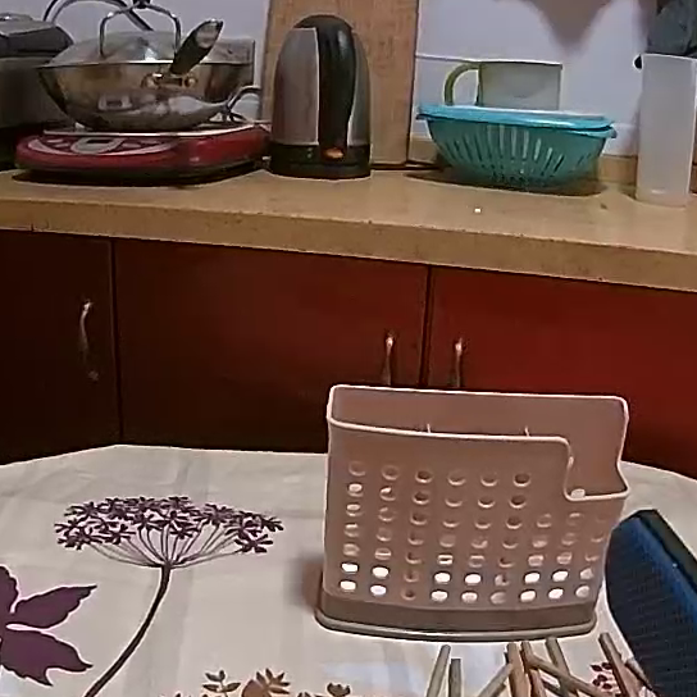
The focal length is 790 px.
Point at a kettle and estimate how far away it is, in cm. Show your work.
Pixel: (323, 115)
Edges: (272, 96), (368, 96)
Size in pixels = 368 - 272 = 96 px
Physical size ≈ 14.0 cm
Distance from the camera = focal length * physical size / size in pixels = 790 * 14.0 / 96 = 115.2 cm
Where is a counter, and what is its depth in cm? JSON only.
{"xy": [410, 223], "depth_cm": 79.2}
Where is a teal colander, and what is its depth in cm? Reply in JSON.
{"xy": [511, 142], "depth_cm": 102.4}
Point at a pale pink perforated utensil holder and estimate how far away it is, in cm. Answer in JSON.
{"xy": [470, 532], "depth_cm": 43.8}
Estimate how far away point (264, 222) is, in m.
0.83
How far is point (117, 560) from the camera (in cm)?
53.2
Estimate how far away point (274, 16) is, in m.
1.31
